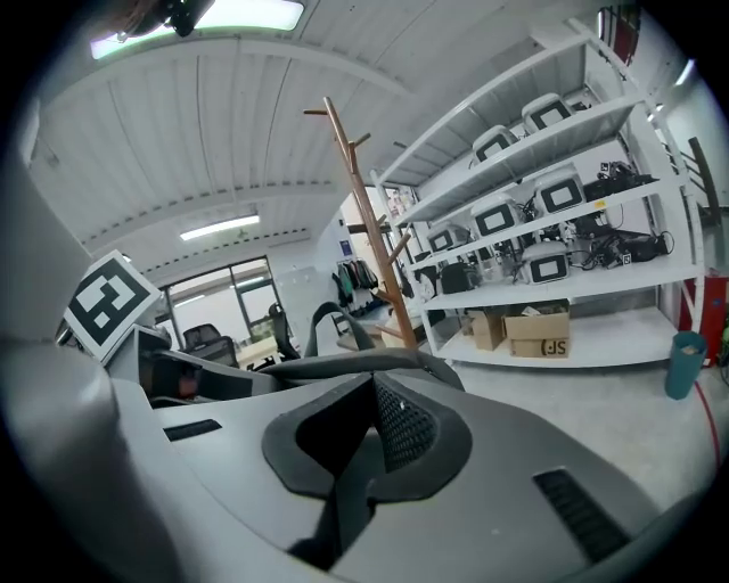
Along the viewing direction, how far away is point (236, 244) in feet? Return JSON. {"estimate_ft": 10.7}
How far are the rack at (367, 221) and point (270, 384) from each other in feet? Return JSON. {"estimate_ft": 1.4}
